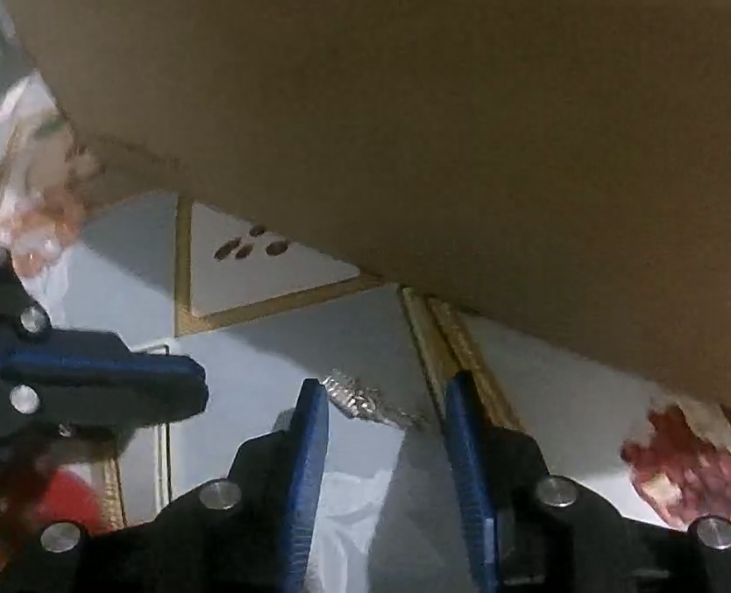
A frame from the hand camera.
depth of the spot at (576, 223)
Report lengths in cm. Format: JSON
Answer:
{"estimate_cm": 9.7}
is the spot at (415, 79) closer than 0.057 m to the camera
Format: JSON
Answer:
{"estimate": false}
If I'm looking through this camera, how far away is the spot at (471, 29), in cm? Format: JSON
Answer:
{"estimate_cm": 7.4}
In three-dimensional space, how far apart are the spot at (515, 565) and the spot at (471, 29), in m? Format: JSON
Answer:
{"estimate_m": 0.081}
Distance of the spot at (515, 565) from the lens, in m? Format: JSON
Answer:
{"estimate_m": 0.071}
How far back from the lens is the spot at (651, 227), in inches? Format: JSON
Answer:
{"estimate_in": 3.4}
